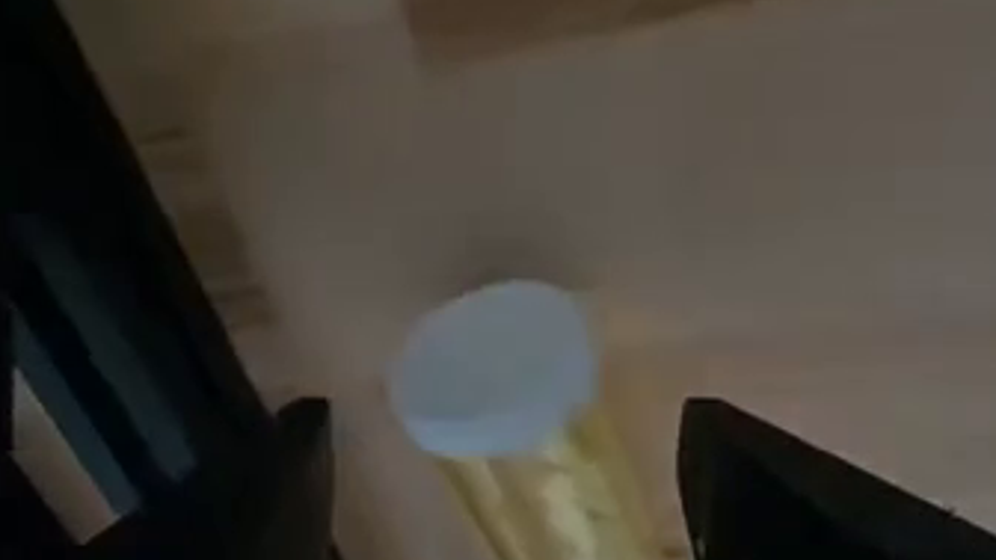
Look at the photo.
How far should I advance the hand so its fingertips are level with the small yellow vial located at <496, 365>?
2.2cm

